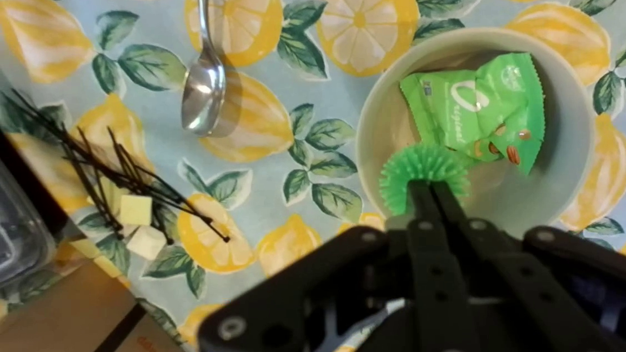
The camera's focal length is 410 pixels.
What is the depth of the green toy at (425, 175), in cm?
18.2
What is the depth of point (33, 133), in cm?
33.0
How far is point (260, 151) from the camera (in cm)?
32.2
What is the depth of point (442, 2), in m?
0.286
